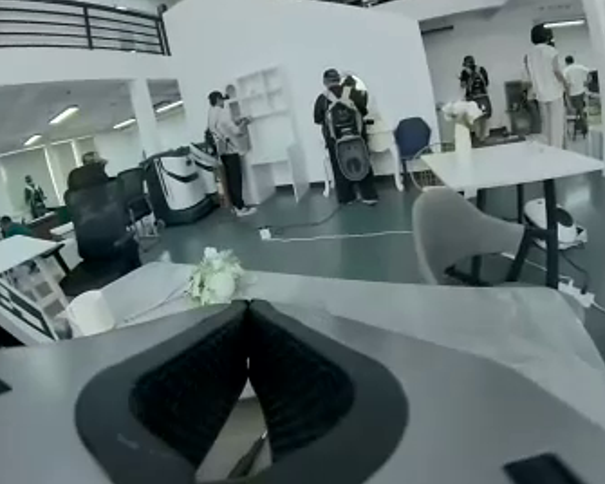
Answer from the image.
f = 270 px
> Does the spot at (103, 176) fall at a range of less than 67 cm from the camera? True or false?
False.
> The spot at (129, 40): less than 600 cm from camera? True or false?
True.
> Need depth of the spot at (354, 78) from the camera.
318 cm.
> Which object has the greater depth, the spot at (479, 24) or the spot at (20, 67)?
The spot at (479, 24).
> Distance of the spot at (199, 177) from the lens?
377 cm.
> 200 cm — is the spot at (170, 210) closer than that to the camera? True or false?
False.
